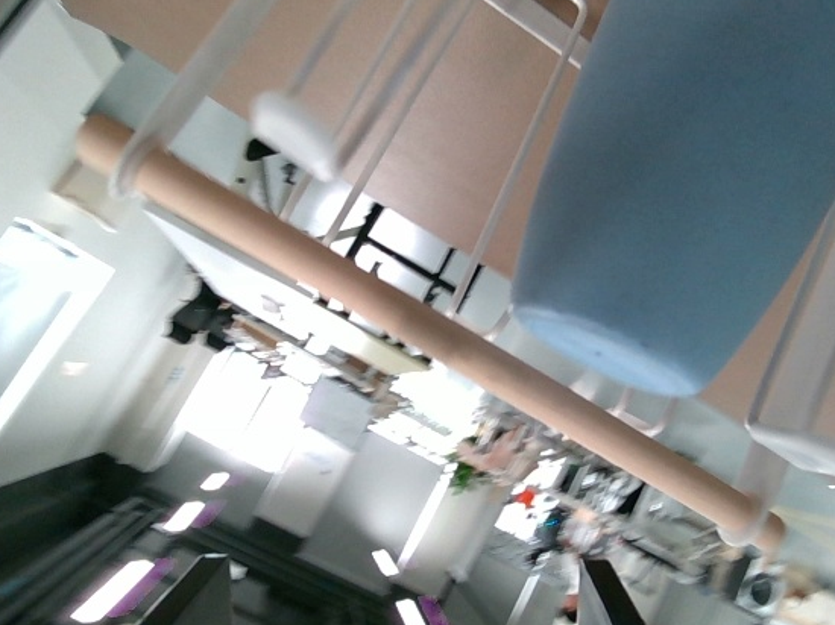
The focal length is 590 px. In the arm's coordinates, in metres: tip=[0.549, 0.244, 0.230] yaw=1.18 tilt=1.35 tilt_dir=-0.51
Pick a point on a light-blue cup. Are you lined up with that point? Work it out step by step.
Light-blue cup: at (714, 188)
Going straight down, the gripper lands: above the image
Error right in the image ≈ 0.020 m
Error up in the image ≈ 0.052 m (measured parallel to the ground, though from here the point appears below the landing spot)
Image right, in the arm's axes = (cos(yaw), sin(yaw)) = (cos(1.18), sin(1.18)) = (0.381, 0.925)
Image up, in the arm's axes = (-sin(yaw), cos(yaw)) = (-0.925, 0.381)
Move = error right * image right + error up * image up = 0.020 * (0.381, 0.925) + 0.052 * (-0.925, 0.381) = (-0.040, 0.038) m
New position = tip + move = (0.549, 0.244) + (-0.040, 0.038) = (0.509, 0.282) m
Length of the move = sqrt((-0.040)^2 + 0.038^2) = 0.055 m
Lined up (within 0.02 m)? 0.055 >= 0.02, so no
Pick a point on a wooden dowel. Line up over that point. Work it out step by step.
Wooden dowel: at (412, 317)
Going straight down, the gripper lands: above the image
Error right in the image ≈ -0.032 m
Error up in the image ≈ 0.002 m
Image right, in the arm's axes = (cos(yaw), sin(yaw)) = (cos(1.18), sin(1.18)) = (0.381, 0.925)
Image up, in the arm's axes = (-sin(yaw), cos(yaw)) = (-0.925, 0.381)
Move = error right * image right + error up * image up = -0.032 * (0.381, 0.925) + 0.002 * (-0.925, 0.381) = (-0.014, -0.029) m
New position = tip + move = (0.549, 0.244) + (-0.014, -0.029) = (0.535, 0.215) m
Length of the move = sqrt((-0.014)^2 + (-0.029)^2) = 0.032 m
Lined up already (within 0.02 m)? 0.032 >= 0.02, so no
